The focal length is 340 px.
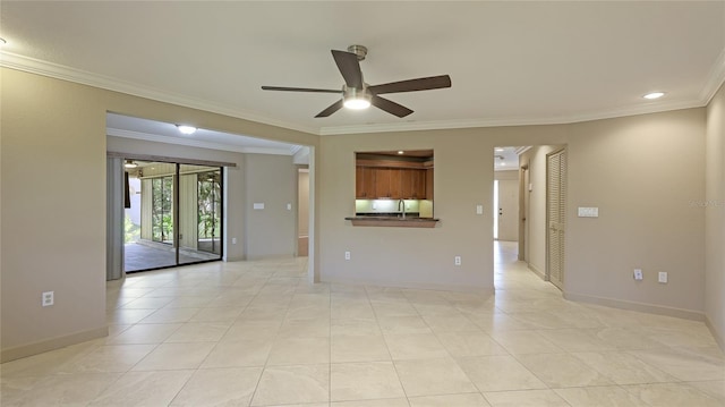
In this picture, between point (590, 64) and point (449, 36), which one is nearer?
point (449, 36)

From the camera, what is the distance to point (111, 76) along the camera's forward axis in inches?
122

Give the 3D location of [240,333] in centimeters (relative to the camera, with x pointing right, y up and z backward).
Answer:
(-118, -127, -329)

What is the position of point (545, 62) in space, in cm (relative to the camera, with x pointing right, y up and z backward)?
(148, 114, -275)

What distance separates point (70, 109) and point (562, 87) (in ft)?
14.9

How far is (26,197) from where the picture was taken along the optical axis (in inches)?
109

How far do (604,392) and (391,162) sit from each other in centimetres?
593

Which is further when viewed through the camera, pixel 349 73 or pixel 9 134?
pixel 9 134

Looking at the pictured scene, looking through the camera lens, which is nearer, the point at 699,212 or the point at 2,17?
the point at 2,17

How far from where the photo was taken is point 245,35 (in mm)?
2346

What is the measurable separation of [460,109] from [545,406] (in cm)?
315

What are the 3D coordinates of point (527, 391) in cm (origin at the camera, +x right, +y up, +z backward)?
(111, -126, -228)

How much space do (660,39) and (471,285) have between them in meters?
3.38

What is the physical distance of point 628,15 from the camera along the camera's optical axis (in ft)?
6.77

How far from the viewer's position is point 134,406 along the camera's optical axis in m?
2.12

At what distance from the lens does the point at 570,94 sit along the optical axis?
3523 millimetres

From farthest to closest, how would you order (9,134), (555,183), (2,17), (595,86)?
(555,183) → (595,86) → (9,134) → (2,17)

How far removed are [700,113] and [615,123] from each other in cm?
74

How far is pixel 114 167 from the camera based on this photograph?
5.58 metres

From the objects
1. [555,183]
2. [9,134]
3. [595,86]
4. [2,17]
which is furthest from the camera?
[555,183]

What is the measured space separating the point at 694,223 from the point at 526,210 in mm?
3183

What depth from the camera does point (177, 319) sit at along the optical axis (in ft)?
12.1

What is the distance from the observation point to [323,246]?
537cm
